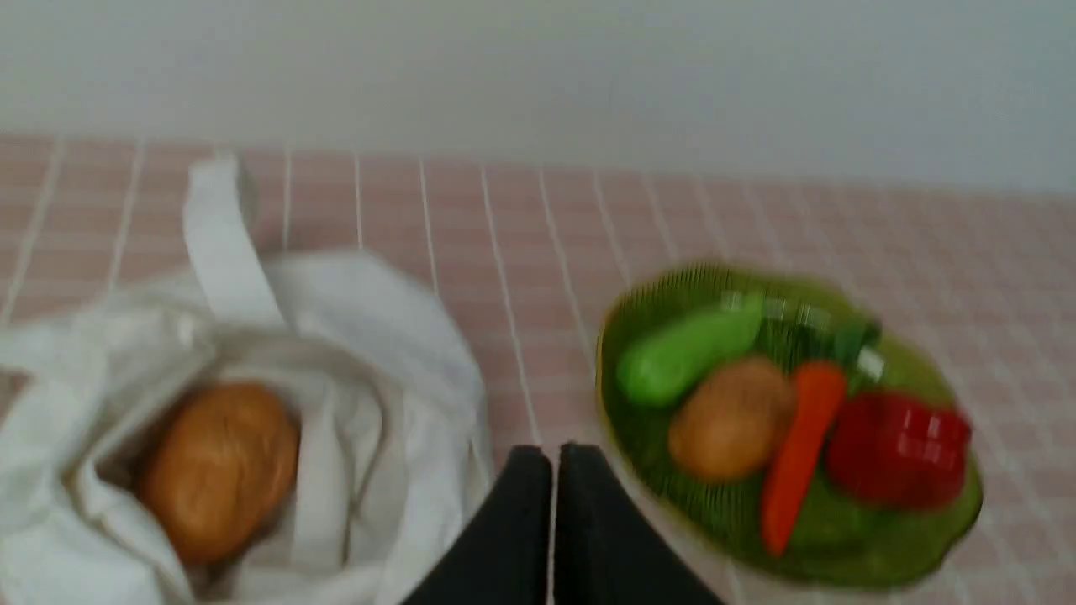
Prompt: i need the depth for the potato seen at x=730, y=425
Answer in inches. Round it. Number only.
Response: 16

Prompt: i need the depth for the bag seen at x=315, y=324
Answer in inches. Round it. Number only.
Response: 13

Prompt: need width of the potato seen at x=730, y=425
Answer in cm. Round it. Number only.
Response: 5

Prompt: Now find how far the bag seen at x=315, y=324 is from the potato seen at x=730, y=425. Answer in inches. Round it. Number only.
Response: 9

